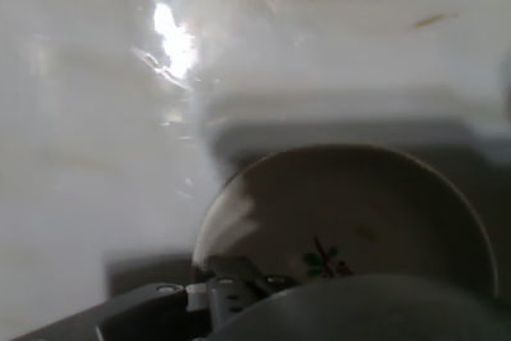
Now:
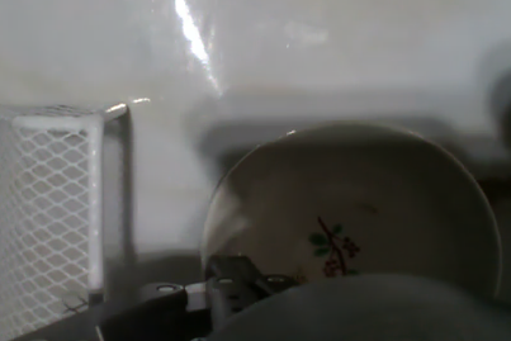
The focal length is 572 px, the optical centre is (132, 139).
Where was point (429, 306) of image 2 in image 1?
on the gripper
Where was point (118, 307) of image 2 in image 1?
on the gripper
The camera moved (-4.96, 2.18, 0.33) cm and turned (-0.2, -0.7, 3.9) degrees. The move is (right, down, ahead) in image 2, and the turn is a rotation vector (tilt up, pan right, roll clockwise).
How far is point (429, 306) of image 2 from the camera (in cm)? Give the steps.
Match in image 1: it moves with the camera, so can't triangulate
Depth ≈ 8.7 cm
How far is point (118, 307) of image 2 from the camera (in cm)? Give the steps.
Match in image 1: it moves with the camera, so can't triangulate
Depth ≈ 12.6 cm
